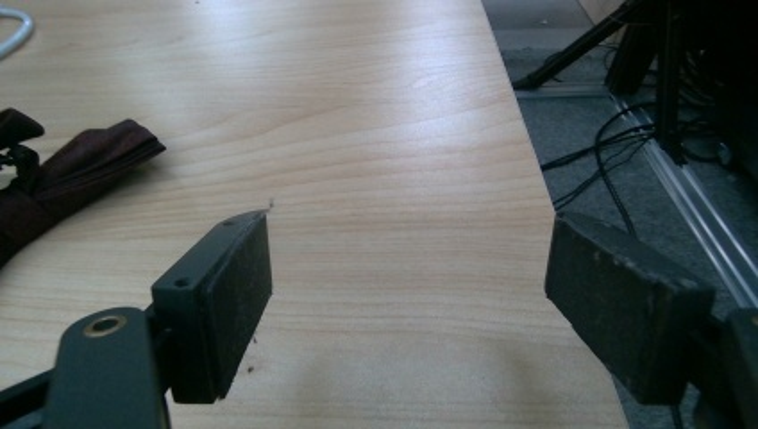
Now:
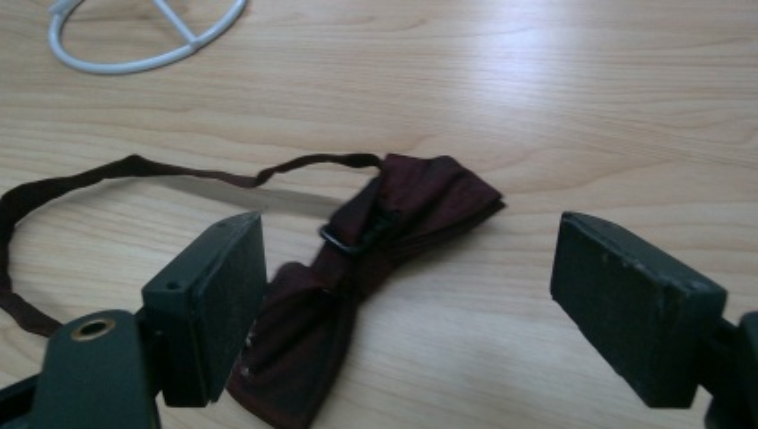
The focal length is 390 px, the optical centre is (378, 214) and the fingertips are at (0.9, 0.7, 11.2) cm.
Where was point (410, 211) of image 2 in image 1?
[73, 162]
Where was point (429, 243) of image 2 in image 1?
[82, 184]
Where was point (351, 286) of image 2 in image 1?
out of view
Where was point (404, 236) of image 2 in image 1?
[58, 179]
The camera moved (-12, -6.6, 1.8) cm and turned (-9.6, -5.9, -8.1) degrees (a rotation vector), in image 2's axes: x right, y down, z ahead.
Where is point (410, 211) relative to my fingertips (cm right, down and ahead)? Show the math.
Same point in image 1: (73, 162)
Lens distortion: small
Without the rotation = (73, 162) rotated by (9.6, 5.9, 8.1) degrees = (136, 60)
Shift in x = 136 - 410 = -274 px
Pixels from centre = 136 - 378 = -242 px
Depth = (focal length × move right - pixels from centre × move ahead) / shift = (390 × (-12) - (-242) × 1.8) / (-274) = (-4680 - (-435.6)) / (-274) = -4244.4 / (-274) = 15.5 cm
Right of the camera = (x - centre x) × depth / focal length = (410 - 378) × 15.5 / 390 = 1.3 cm
Down from the camera = (y - centre y) × depth / focal length = (211 - 214) × 15.5 / 390 = -0.1 cm
Offset = (right, down, depth) - fingertips = (1.3, -0.1, 15.5) - (0.9, 0.7, 11.2) = (0.4, -0.8, 4.3) cm
Between the fingers? no
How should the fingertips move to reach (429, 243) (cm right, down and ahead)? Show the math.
Same point in image 1: (82, 184)
Lens distortion: small
Without the rotation = (82, 184) rotated by (9.6, 5.9, 8.1) degrees = (143, 84)
Shift in x = 143 - 429 = -286 px
Pixels from centre = 143 - 378 = -235 px
Depth = (focal length × move right - pixels from centre × move ahead) / shift = (390 × (-12) - (-235) × 1.8) / (-286) = (-4680 - (-423)) / (-286) = -4257 / (-286) = 14.9 cm
Right of the camera = (x - centre x) × depth / focal length = (429 - 378) × 14.9 / 390 = 1.9 cm
Down from the camera = (y - centre y) × depth / focal length = (243 - 214) × 14.9 / 390 = 1.1 cm
Offset = (right, down, depth) - fingertips = (1.9, 1.1, 14.9) - (0.9, 0.7, 11.2) = (1.0, 0.4, 3.7) cm
Between the fingers? no
